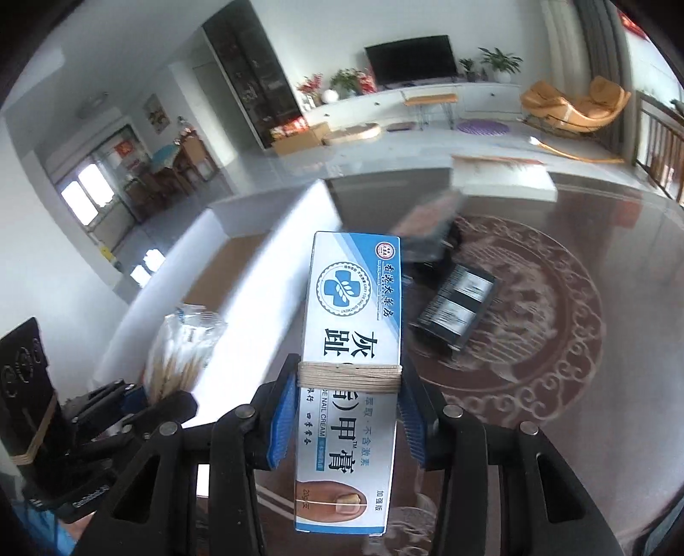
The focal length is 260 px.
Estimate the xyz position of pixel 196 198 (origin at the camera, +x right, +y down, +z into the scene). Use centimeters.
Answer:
(-202.8, -112.8, 319.3)

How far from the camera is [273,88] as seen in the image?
2.517 metres

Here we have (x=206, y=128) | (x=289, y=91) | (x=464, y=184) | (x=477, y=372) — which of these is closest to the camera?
(x=477, y=372)

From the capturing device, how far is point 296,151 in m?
2.743

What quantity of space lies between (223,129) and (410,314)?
457.6cm

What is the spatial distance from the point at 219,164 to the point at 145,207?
5.162 feet

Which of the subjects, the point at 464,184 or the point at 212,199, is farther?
the point at 212,199

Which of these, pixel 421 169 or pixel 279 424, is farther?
pixel 421 169

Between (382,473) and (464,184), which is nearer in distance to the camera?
(382,473)

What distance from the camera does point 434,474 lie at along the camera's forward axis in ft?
0.551

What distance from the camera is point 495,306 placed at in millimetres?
256

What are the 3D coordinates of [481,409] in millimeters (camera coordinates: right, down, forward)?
(126, 117, 193)

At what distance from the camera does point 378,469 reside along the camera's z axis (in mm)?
87

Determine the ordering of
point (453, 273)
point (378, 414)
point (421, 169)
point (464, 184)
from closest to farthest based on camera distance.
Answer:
point (378, 414) < point (453, 273) < point (464, 184) < point (421, 169)

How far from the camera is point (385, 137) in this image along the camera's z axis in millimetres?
2203

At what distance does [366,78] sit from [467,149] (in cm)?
140.9

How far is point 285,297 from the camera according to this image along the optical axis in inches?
13.76

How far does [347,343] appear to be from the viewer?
10.6cm

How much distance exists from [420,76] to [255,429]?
9.778 ft

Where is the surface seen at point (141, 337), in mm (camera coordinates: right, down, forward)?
(-393, 109, 399)

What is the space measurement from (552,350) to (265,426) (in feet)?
0.888

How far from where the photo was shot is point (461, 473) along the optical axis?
4.7cm

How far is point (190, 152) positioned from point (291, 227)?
419.9 cm
